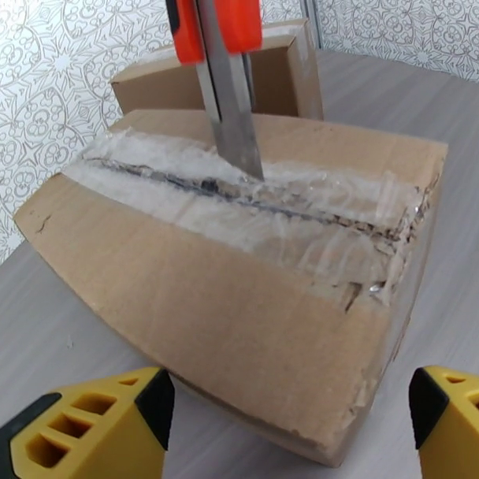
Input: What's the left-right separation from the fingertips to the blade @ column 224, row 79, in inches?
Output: 0.9 in to the left
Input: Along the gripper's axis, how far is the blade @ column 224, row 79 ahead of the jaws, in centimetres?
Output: 4.6 cm
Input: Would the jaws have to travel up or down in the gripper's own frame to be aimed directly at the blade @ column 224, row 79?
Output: up
